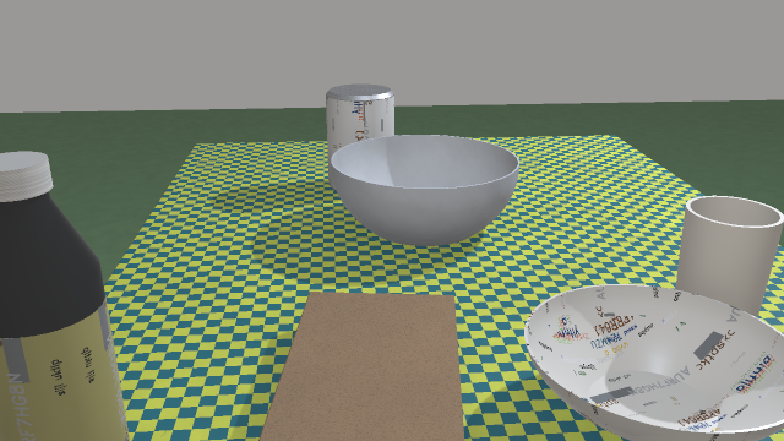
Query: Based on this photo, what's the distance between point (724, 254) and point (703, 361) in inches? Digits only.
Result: 2.8
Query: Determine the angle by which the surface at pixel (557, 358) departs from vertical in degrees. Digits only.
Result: 49
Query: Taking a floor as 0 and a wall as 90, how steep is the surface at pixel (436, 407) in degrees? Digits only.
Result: 0
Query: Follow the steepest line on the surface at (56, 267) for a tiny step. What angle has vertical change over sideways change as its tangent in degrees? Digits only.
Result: 66
